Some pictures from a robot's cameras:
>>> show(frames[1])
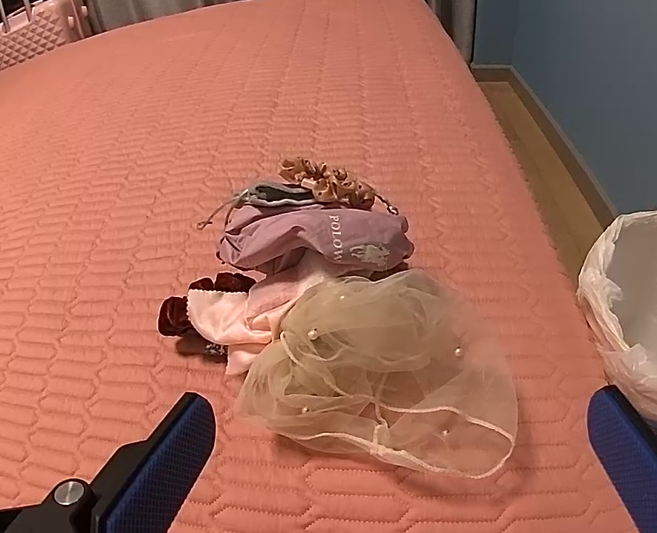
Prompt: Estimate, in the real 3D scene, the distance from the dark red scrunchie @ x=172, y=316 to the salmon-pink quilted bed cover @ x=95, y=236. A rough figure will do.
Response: 23 cm

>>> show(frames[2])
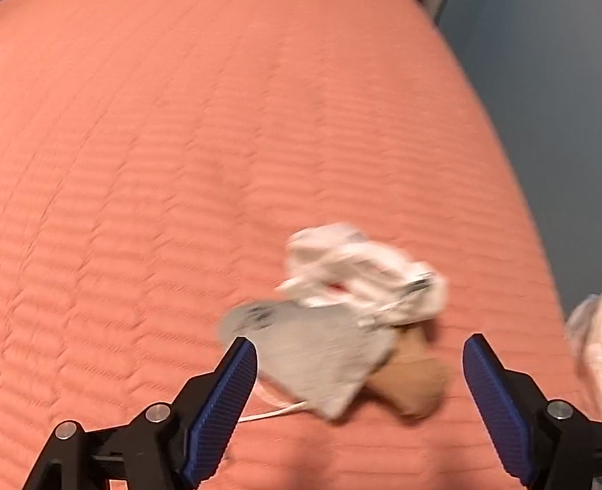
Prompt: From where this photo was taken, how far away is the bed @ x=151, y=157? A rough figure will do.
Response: 32 cm

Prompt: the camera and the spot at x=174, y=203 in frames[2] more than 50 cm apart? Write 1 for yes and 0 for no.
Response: 0

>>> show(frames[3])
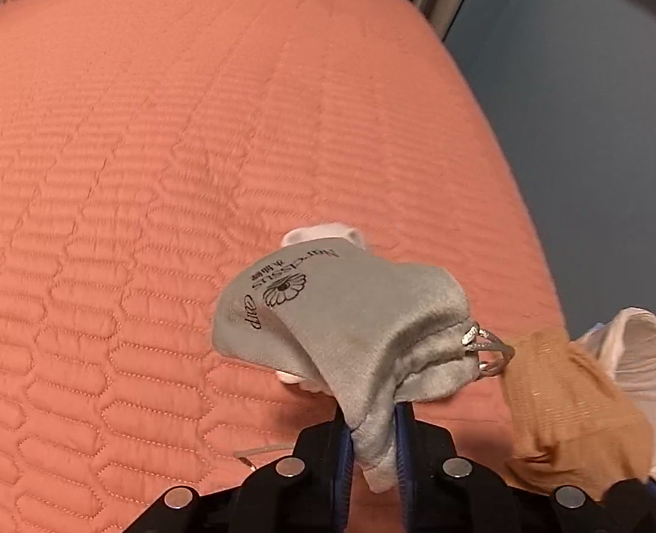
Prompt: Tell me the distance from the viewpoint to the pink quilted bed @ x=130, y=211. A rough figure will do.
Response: 25 cm

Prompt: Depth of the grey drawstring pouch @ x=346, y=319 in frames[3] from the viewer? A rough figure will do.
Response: 10 cm

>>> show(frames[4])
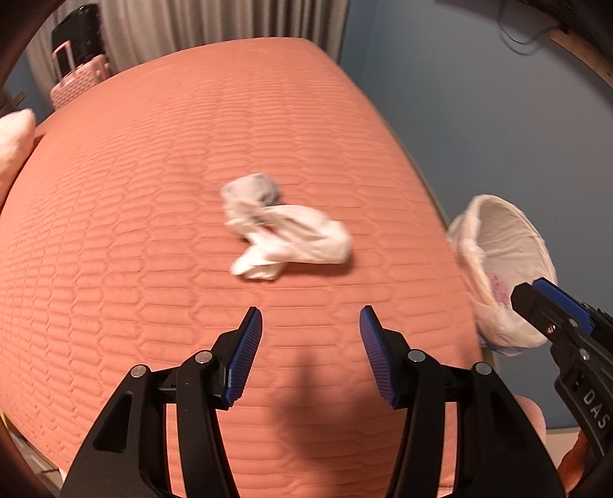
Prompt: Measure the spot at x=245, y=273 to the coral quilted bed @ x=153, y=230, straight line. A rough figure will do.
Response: 13 cm

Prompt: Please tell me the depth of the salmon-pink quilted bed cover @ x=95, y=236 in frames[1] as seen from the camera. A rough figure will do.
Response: 50 cm

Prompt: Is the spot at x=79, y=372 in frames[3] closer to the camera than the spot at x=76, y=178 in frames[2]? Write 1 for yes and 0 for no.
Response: 1

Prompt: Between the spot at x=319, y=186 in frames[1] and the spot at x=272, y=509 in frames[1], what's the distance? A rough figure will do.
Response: 23 cm

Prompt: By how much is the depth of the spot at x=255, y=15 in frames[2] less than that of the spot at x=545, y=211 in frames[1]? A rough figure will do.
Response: 65 cm

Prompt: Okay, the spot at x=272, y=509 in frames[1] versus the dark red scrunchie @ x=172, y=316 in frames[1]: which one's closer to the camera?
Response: the spot at x=272, y=509 in frames[1]

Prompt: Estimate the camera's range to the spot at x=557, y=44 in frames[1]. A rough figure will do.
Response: 125 cm

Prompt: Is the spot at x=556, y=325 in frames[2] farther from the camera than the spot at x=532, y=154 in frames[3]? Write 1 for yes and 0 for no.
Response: 0

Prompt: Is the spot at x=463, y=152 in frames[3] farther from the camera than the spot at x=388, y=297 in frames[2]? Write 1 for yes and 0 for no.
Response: 1

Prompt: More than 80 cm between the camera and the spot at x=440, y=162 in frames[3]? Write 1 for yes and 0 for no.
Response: 0

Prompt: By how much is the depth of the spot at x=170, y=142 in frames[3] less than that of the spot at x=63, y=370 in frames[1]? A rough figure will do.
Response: 7 cm

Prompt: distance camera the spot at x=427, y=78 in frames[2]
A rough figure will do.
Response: 48 cm

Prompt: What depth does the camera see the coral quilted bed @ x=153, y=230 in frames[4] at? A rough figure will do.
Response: 23 cm

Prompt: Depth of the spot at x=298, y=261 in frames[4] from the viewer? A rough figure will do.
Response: 20 cm

